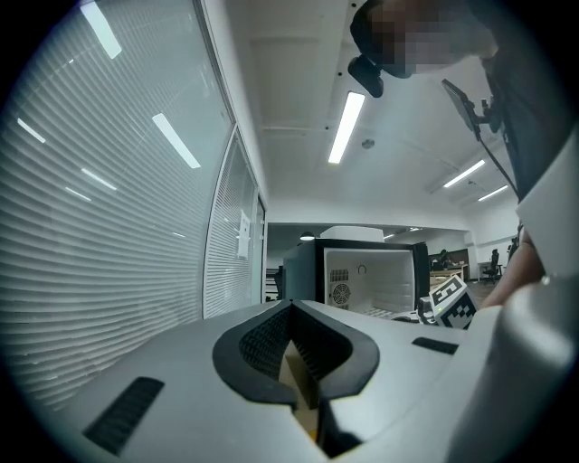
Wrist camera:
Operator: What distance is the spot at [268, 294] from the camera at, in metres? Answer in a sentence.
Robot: The scene depth at the spot at [268, 294] is 3.10 m.
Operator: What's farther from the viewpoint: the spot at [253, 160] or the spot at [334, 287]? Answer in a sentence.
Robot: Looking at the spot at [253, 160] and the spot at [334, 287], the one further back is the spot at [253, 160].
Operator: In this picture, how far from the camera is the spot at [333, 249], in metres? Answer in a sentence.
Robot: In camera coordinates, the spot at [333, 249] has a depth of 0.31 m.
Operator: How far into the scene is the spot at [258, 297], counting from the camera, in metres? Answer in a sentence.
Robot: The distance from the camera to the spot at [258, 297] is 2.39 m.
